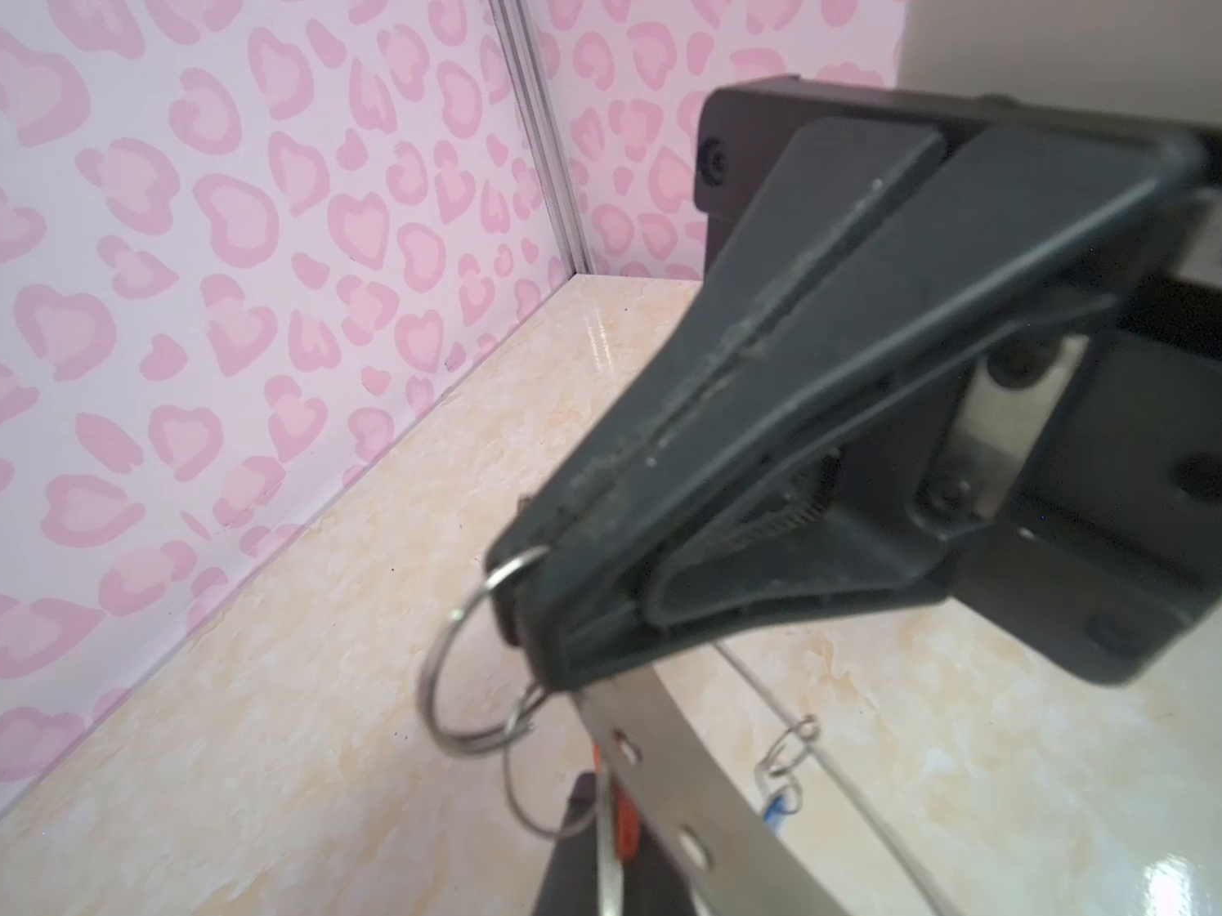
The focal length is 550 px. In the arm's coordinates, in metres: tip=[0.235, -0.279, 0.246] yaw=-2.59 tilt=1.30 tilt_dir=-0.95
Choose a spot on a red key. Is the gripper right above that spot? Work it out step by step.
Red key: at (621, 828)
Going straight down, the gripper lands at: (604, 807)
Gap right in the picture: about 0.006 m
Gap up in the picture: about -0.008 m
Picture right, in the arm's axes = (cos(yaw), sin(yaw)) = (cos(-2.59), sin(-2.59)) = (-0.852, -0.524)
Picture up, in the arm's axes = (-sin(yaw), cos(yaw)) = (0.524, -0.852)
Move = gap right * picture right + gap up * picture up = 0.006 * (-0.852, -0.524) + (-0.008) * (0.524, -0.852) = (-0.009, 0.004) m
New position = tip + move = (0.235, -0.279) + (-0.009, 0.004) = (0.226, -0.275) m
Length of the move = sqrt((-0.009)^2 + 0.004^2) = 0.010 m
Lined up (within 0.02 m)? 0.010 < 0.02, so yes
